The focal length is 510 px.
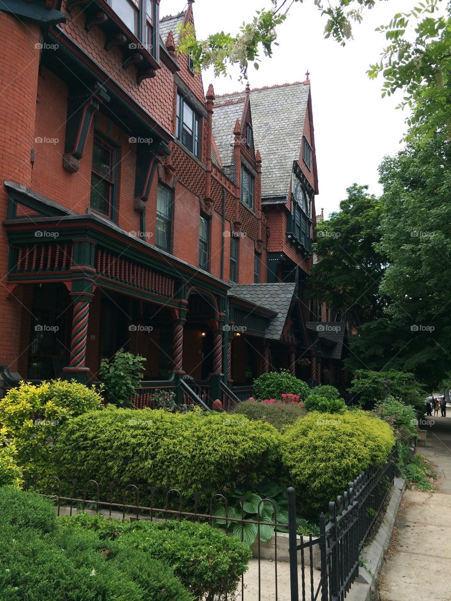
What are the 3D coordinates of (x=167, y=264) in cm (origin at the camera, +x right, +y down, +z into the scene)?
(-134, -83, 1156)

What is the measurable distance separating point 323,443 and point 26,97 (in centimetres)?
810

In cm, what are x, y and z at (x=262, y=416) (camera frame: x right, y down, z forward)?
(76, 235, 1025)

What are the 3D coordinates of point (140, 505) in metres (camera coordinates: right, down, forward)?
(-1.09, 2.62, 6.47)

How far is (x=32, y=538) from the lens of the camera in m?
3.22

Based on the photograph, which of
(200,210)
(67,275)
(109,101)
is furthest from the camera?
(200,210)

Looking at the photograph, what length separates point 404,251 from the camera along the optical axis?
2220cm

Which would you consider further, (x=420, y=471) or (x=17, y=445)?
(x=420, y=471)

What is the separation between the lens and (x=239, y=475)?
6.70 metres

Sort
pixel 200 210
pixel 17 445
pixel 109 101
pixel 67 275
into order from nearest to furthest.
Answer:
pixel 17 445 → pixel 67 275 → pixel 109 101 → pixel 200 210

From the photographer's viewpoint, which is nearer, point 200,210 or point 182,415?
point 182,415

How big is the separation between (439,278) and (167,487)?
1738 cm

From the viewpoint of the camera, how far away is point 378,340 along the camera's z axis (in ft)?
90.8

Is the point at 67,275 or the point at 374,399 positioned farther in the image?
the point at 374,399

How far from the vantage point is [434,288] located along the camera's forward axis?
850 inches

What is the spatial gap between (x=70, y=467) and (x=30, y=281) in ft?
11.5

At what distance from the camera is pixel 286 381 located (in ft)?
54.9

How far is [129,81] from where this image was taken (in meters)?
13.3

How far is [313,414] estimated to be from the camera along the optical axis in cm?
900

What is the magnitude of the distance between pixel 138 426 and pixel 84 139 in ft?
23.6

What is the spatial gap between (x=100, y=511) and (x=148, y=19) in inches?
502

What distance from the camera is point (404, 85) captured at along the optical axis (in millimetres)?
6098

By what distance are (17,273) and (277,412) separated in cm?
562
